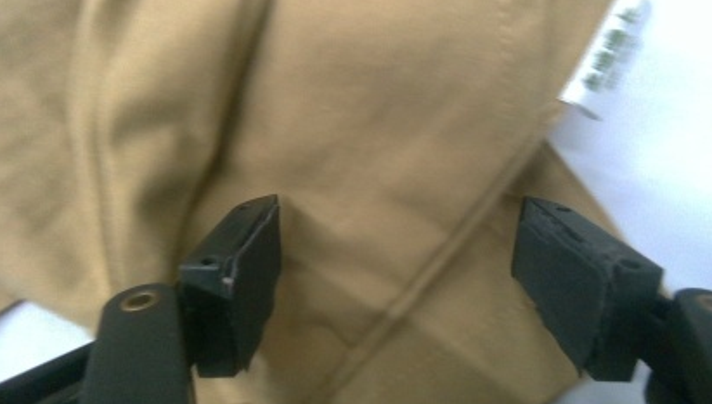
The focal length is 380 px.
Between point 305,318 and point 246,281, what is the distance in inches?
1.83

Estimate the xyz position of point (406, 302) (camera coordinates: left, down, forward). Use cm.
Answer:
(-1.5, 2.9, 10.9)

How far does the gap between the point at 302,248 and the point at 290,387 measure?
0.041 metres

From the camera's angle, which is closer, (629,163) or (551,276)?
(551,276)

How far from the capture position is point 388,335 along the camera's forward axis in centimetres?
11.1

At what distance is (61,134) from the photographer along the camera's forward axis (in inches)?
6.05

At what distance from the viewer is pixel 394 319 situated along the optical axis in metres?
0.110

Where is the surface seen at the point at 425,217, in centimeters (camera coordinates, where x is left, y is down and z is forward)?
(-2.1, 0.5, 11.1)

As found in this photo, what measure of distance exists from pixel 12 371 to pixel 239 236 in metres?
0.113

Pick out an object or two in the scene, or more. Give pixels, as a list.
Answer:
- white label (605,58)

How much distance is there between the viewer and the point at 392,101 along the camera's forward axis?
0.387 ft

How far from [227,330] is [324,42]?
10.1 centimetres

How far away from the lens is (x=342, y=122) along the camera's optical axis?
0.394ft

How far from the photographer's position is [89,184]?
136mm

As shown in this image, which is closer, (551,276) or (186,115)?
(551,276)

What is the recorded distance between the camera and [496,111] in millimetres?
107

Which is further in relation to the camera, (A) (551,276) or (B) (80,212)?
(B) (80,212)

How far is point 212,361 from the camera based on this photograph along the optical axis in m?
0.072
